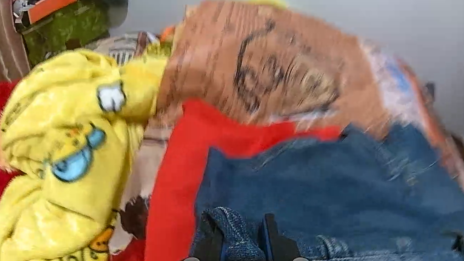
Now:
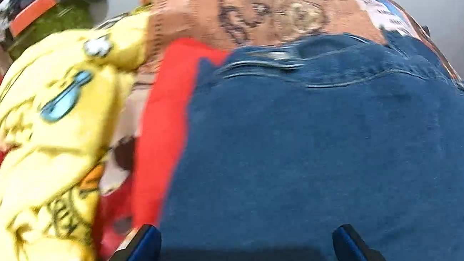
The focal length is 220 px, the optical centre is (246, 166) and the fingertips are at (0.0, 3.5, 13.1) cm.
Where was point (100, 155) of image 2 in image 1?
[109, 218]
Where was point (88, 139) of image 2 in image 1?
[100, 207]
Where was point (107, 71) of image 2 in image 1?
[119, 128]
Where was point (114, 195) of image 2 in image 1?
[120, 255]
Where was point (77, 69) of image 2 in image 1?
[91, 124]
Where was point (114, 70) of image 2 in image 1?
[126, 125]
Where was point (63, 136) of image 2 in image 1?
[76, 200]
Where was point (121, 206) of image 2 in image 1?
out of view
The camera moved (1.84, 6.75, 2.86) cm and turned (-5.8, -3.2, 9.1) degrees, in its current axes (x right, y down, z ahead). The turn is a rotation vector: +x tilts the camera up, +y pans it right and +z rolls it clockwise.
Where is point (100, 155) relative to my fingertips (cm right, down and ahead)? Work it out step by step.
Match in image 1: (109, 218)
Lens distortion: too large to triangulate
Depth by eye ≈ 17.8 cm
Right of the camera ≈ -14.2 cm
Down from the camera ≈ -1.1 cm
Offset = (right, down, depth) − fingertips = (-14.2, -1.1, 17.8) − (0.0, 3.5, 13.1) = (-14.2, -4.6, 4.7) cm
If I closed now, would that point be between the fingertips? no
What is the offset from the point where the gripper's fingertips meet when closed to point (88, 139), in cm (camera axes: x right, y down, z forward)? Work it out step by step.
Match in image 1: (100, 207)
Lens distortion: too large to triangulate
Depth by eye ≈ 16.3 cm
Right of the camera ≈ -14.6 cm
Down from the camera ≈ -2.5 cm
Offset = (right, down, depth) − fingertips = (-14.6, -2.5, 16.3) − (0.0, 3.5, 13.1) = (-14.6, -6.0, 3.2) cm
If I closed now, would that point be between the fingertips? no
